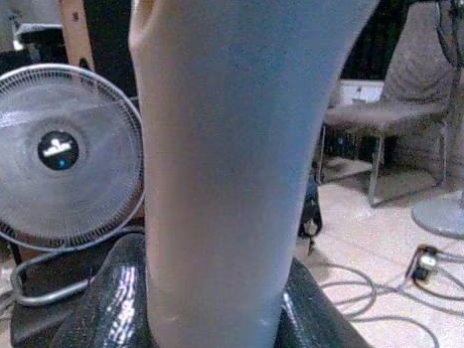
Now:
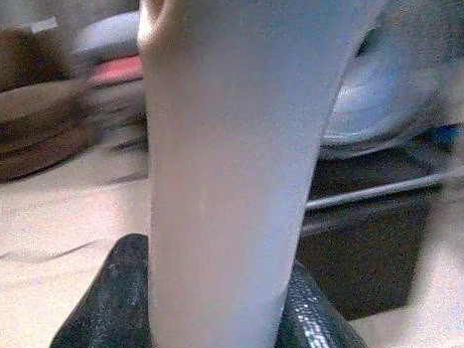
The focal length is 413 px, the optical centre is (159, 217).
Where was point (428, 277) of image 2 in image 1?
hidden
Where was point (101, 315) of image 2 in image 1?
on the gripper
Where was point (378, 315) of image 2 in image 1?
out of view
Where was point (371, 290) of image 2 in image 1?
out of view
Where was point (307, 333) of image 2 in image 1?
on the gripper
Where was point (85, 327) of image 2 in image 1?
on the gripper
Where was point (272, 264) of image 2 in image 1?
on the gripper
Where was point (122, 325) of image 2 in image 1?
on the gripper
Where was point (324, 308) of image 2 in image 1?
on the gripper
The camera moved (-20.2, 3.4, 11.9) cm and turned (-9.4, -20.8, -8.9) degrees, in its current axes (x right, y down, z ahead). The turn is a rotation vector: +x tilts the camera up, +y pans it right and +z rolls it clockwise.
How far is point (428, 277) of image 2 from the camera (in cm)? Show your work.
Match in image 1: hidden, so can't triangulate
Estimated depth ≈ 97.5 cm
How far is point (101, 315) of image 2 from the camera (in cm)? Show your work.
Match in image 1: it moves with the camera, so can't triangulate
Estimated depth ≈ 6.2 cm
